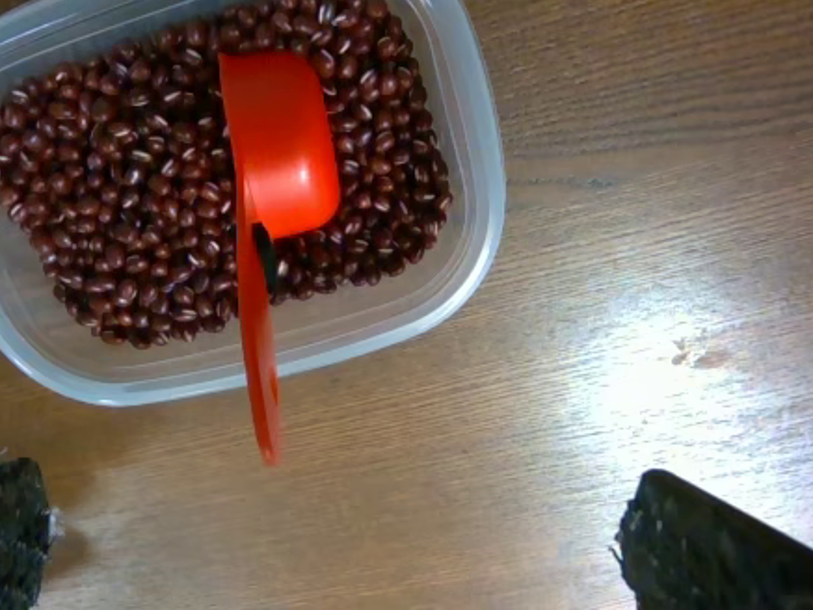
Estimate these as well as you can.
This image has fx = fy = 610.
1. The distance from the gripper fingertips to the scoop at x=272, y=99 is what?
4.4 inches
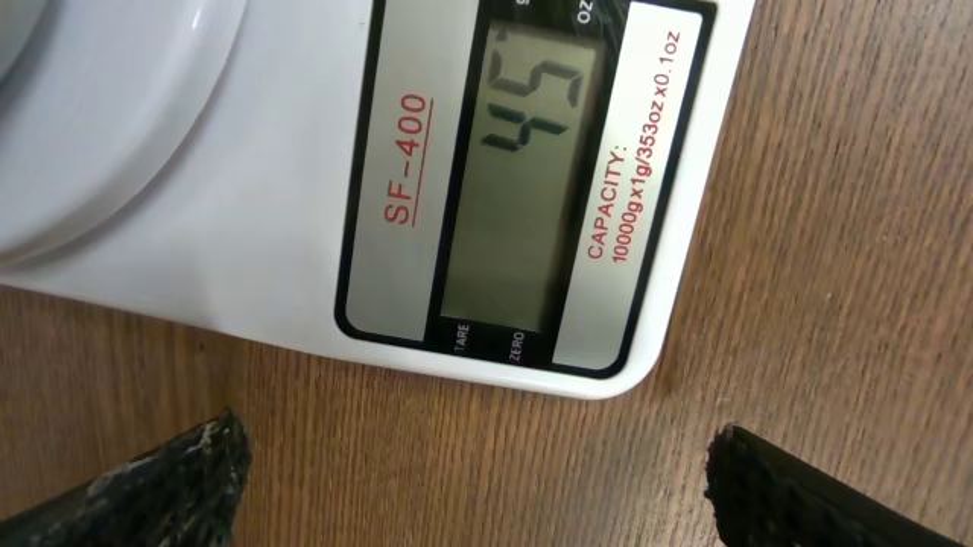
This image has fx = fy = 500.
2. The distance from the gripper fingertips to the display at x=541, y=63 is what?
2.8 inches
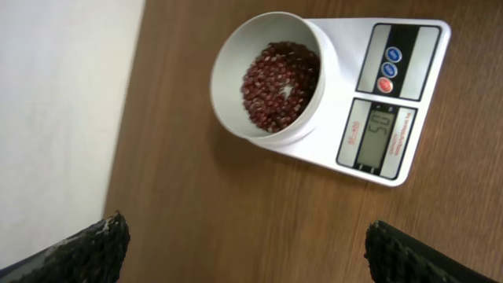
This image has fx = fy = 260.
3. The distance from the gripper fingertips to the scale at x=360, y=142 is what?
7.3 inches
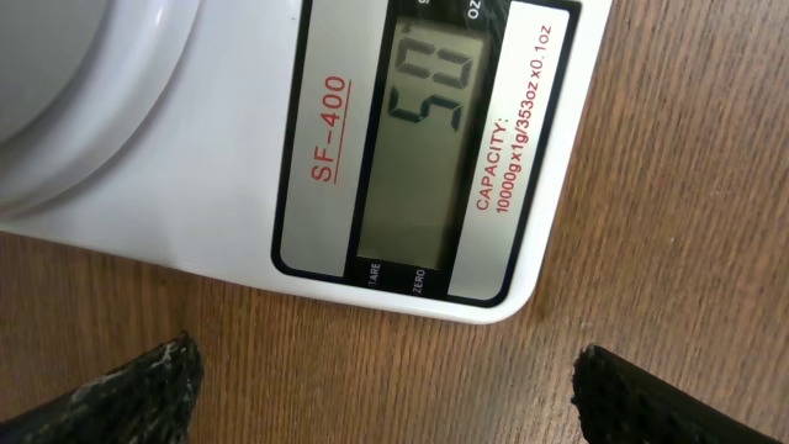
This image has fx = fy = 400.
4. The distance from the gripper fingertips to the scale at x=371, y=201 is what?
1.5 inches
